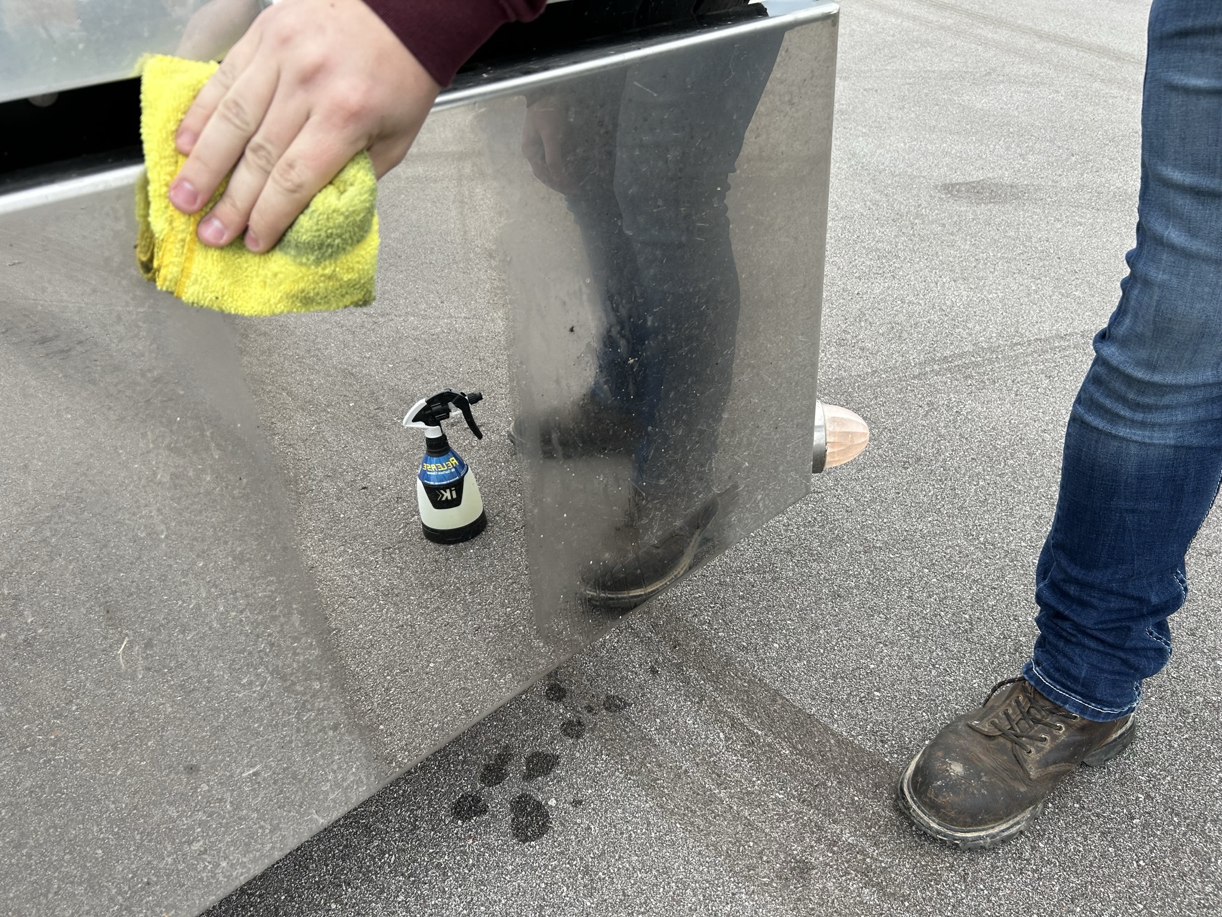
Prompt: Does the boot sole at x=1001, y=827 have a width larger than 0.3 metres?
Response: no

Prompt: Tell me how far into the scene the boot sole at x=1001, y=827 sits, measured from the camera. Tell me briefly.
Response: Maybe 1.4 metres.

